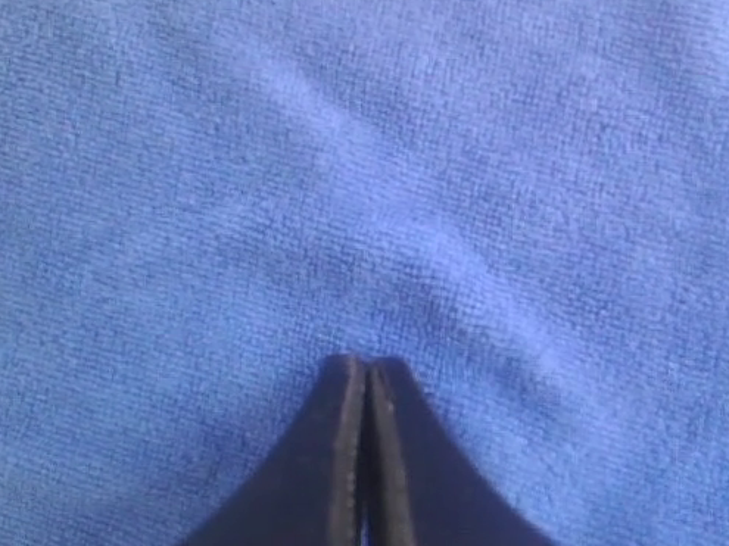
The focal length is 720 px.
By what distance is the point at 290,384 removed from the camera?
0.119 m

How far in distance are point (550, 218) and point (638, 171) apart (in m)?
0.016

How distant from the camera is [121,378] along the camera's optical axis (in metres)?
0.121

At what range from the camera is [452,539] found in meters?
0.071

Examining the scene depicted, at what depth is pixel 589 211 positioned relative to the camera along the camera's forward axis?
0.117 meters

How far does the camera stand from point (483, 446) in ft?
0.385

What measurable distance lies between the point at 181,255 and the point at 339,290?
0.088ft

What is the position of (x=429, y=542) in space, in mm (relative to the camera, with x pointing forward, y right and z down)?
(70, 6, 25)

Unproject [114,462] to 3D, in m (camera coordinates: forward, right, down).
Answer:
(0.122, -0.041, 0.031)

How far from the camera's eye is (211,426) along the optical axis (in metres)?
0.120

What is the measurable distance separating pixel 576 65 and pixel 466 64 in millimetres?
18

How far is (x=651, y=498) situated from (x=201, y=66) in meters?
0.100

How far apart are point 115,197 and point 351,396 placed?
0.175ft

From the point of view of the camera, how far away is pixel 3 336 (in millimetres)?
123

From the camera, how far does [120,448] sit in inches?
4.78

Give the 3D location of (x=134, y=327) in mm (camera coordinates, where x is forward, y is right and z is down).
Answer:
(121, -38, 9)

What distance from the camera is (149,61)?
0.121 metres

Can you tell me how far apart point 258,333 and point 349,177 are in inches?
1.16
